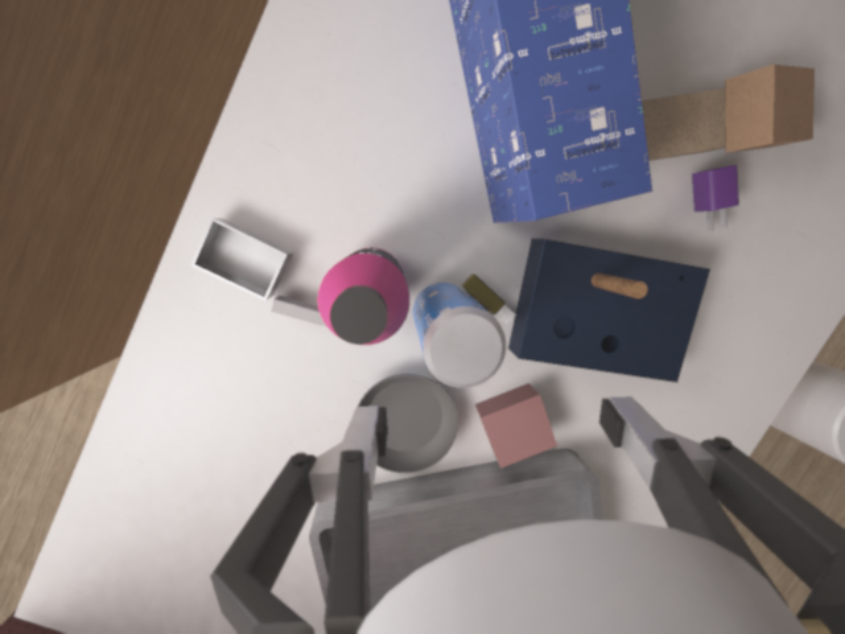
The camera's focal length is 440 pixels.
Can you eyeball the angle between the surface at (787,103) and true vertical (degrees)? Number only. 62
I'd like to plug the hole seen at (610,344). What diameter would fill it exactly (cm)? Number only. 1.6
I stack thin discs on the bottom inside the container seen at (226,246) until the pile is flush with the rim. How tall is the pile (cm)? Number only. 2.4
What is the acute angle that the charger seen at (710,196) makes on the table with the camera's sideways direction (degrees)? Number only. 79
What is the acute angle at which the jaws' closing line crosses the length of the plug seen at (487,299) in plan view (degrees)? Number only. 45
